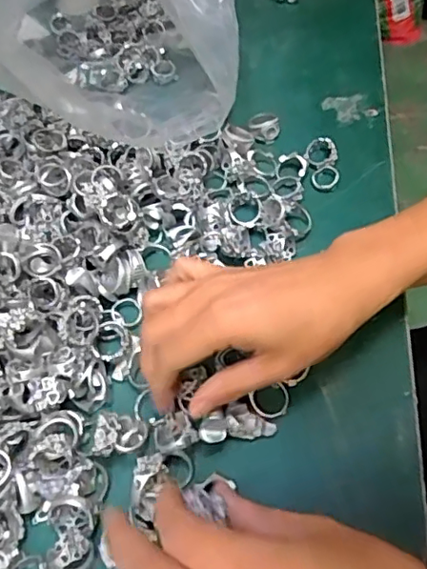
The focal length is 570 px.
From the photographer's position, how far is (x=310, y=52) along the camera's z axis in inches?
20.44

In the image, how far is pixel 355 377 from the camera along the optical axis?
339 millimetres

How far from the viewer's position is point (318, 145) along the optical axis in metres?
0.437

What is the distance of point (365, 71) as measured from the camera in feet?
1.603

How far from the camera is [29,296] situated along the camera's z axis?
0.363m

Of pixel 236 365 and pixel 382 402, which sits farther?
pixel 382 402

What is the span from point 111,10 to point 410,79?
1144mm

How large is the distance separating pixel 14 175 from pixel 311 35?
30.7 centimetres

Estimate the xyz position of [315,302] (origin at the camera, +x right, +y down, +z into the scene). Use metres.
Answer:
(0.052, 0.009, 0.285)

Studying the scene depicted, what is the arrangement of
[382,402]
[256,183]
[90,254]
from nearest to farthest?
[382,402] < [90,254] < [256,183]

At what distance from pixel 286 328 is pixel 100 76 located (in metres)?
0.334

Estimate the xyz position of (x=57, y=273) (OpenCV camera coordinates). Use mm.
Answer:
(-98, -8, 371)

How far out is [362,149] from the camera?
437 millimetres

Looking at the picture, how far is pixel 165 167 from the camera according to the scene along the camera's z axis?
43.8 cm

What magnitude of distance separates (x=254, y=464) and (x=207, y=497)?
0.235ft

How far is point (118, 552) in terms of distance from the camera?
0.246m

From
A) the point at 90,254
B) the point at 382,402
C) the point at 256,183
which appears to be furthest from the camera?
the point at 256,183

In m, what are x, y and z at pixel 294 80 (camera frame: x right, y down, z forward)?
(0.073, -0.184, 0.499)

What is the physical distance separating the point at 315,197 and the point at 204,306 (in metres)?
0.165

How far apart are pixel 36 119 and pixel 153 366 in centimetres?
25.0

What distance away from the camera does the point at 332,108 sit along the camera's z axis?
46.6 cm

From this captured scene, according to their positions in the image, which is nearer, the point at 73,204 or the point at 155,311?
the point at 155,311

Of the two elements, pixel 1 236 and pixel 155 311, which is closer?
pixel 155 311
